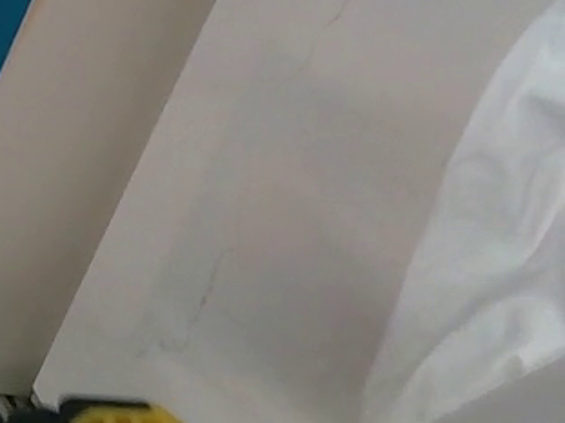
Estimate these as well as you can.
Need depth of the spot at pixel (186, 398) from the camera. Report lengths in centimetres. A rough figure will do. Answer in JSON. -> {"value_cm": 55}
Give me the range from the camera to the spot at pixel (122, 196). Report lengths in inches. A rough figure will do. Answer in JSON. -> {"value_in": 28}
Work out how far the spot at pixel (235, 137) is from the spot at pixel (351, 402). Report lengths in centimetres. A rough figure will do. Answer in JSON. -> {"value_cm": 27}
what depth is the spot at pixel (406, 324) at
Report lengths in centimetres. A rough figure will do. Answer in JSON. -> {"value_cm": 41}
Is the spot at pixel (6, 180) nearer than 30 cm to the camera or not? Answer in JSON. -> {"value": false}
